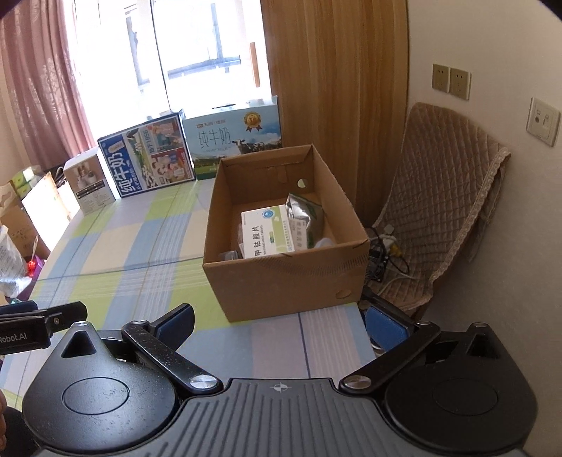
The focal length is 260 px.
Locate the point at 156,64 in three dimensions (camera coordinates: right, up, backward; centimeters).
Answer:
(-82.8, 119.5, -131.7)

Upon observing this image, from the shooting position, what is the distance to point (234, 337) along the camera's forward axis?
14.85 inches

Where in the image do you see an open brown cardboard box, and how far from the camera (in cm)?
(281, 274), 33.3 cm

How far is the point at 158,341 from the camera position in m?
0.074

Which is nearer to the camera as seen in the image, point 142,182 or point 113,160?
point 113,160

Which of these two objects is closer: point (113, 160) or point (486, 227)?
point (486, 227)

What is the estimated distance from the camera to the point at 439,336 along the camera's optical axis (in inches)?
2.99

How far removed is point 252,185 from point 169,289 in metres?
0.299

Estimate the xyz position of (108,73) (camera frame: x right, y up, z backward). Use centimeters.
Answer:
(-148.9, 146.5, -155.8)

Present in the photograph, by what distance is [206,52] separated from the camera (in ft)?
7.895

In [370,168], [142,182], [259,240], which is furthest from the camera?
[370,168]

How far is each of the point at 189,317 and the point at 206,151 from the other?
68.6 cm

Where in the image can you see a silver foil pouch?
(303, 214)

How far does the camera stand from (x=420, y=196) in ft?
2.492

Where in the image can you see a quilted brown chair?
(439,218)

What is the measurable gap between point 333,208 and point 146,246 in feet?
1.400

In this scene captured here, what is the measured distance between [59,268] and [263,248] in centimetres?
61.3

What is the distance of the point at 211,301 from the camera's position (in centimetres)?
43.5

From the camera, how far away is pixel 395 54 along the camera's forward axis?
0.665 metres

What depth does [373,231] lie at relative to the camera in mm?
984
